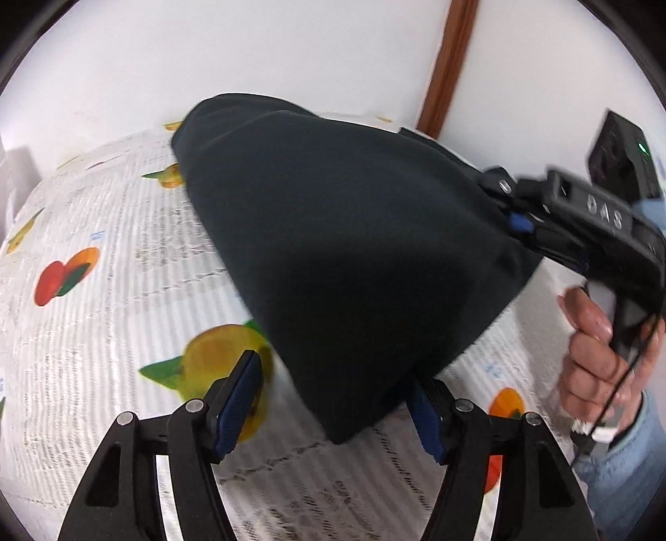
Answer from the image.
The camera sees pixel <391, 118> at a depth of 22.4 inches.
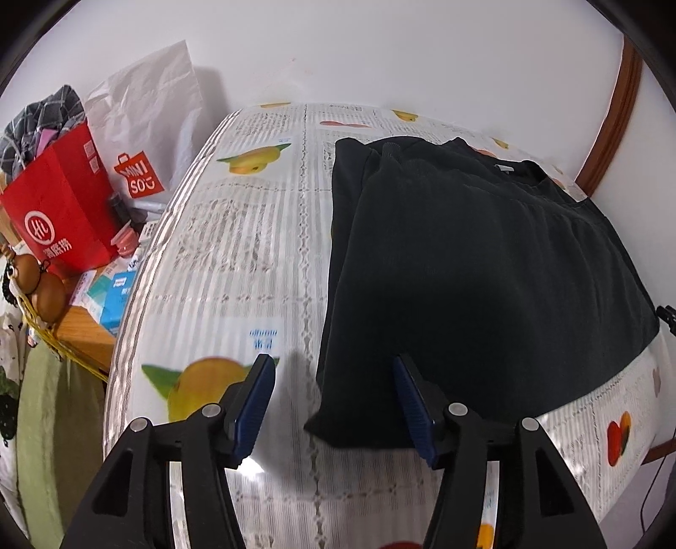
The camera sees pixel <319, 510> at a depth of 3.7 inches.
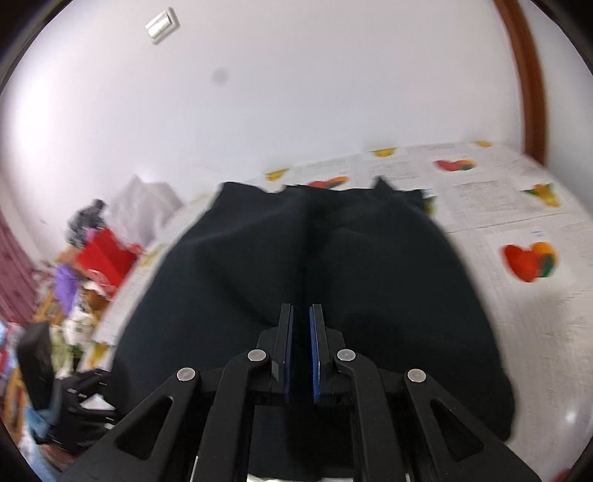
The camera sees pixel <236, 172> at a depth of 21.7 inches.
